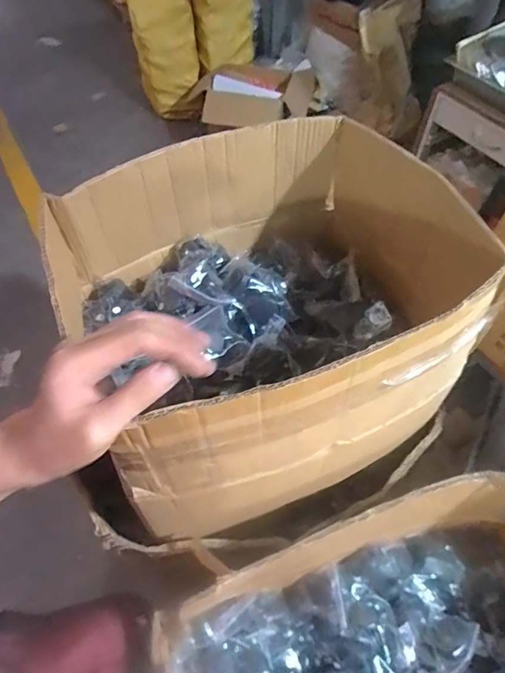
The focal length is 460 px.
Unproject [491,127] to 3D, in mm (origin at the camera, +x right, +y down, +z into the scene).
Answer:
(661, -579, 1249)

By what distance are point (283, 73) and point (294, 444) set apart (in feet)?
6.877

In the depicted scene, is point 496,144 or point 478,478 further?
point 496,144

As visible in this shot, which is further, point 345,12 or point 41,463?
point 345,12

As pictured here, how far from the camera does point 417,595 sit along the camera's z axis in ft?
2.337

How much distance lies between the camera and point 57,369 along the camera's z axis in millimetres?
282

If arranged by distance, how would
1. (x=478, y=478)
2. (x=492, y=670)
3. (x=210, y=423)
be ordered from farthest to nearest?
(x=492, y=670) → (x=478, y=478) → (x=210, y=423)

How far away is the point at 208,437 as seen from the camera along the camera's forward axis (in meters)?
0.408

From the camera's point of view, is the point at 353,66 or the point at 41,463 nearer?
the point at 41,463

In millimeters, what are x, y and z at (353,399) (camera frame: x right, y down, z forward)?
(97, 60, 447)

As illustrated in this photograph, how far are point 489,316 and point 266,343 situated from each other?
0.825 feet

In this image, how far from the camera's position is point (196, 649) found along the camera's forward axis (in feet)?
2.183

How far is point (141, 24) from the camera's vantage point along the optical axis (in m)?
1.941

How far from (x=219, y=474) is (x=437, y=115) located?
1339 millimetres

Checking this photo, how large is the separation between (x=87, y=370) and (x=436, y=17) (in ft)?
8.471

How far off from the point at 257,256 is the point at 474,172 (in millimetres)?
934

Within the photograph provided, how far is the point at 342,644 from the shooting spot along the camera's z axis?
0.700 meters

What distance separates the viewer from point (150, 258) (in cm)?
71.0

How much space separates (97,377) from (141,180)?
357 mm

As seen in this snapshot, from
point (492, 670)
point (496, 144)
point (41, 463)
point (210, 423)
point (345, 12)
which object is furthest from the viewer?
point (345, 12)

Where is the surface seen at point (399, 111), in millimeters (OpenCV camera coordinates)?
(715, -1093, 2184)

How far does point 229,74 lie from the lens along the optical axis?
1.972m

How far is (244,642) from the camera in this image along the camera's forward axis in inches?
26.86
